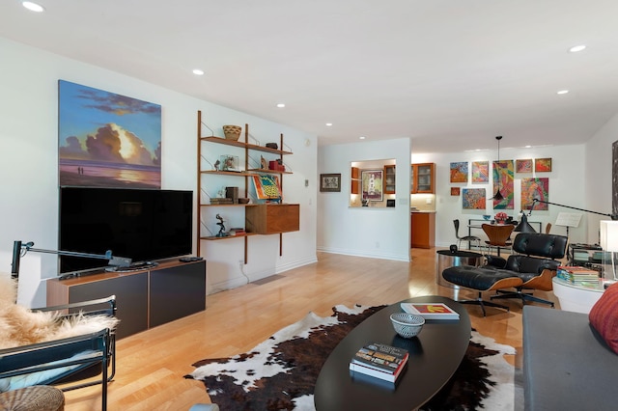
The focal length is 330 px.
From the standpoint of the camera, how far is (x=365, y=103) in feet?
13.3

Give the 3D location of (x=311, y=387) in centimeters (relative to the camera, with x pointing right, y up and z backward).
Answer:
(2, -114, -206)

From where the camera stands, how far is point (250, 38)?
2.43m

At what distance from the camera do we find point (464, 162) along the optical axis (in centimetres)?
830

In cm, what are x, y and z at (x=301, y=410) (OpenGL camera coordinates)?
(-4, -114, -182)

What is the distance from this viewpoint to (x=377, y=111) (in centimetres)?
441

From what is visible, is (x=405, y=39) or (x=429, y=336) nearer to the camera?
(x=429, y=336)

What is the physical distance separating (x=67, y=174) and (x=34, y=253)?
70cm

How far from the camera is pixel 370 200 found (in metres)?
8.16

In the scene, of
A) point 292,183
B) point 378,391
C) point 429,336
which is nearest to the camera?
point 378,391

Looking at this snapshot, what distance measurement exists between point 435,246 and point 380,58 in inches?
268

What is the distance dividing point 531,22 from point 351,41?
1190mm

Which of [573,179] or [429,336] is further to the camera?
[573,179]

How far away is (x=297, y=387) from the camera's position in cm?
205

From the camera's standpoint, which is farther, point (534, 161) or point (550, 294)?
point (534, 161)

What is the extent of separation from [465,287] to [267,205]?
2620mm

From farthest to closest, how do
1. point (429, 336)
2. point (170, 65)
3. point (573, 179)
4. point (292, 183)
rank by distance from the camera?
point (573, 179)
point (292, 183)
point (170, 65)
point (429, 336)

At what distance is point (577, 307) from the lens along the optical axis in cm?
272

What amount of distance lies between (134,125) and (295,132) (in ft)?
9.40

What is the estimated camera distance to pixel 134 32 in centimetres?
237

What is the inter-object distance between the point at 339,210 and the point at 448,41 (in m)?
5.00

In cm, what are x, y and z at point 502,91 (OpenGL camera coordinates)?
(210, 124, -354)

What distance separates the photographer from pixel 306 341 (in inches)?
108
